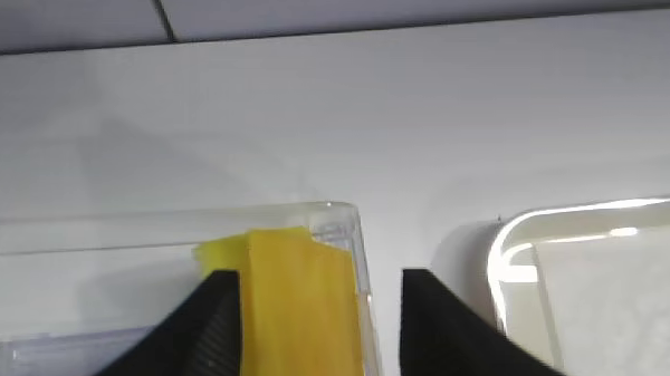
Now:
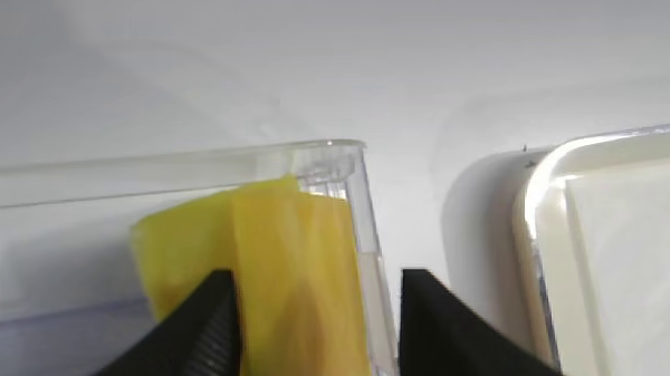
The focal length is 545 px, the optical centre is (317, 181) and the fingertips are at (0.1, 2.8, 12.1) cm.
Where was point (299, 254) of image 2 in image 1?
[304, 286]
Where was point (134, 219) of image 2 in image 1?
[189, 260]
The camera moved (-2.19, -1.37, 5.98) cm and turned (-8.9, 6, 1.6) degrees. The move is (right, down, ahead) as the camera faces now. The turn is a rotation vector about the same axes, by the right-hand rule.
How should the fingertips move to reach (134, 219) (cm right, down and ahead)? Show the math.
Match in image 1: (189, 260)
Lens distortion: small
Without the rotation = (189, 260) rotated by (8.9, -6, -1.6) degrees = (130, 180)
Shift in y = 180 − 219 = -39 px
Pixels from centre = 180 − 181 = -1 px
Depth = (focal length × move down − pixels from centre × move ahead) ÷ shift = (545 × (-1.37) − (-1) × 5.98) ÷ (-39) = (-746.65 − (-5.98)) ÷ (-39) = -740.67 ÷ (-39) = 19.0 cm
Right of the camera = (x − centre x) × depth ÷ focal length = (134 − 317) × 19.0 ÷ 545 = -6.4 cm
Down from the camera = (y − centre y) × depth ÷ focal length = (219 − 181) × 19.0 ÷ 545 = 1.3 cm
Offset = (right, down, depth) − fingertips = (-6.4, 1.3, 19.0) − (0.1, 2.8, 12.1) = (-6.5, -1.5, 6.9) cm
Is that point where the fingertips would close? no
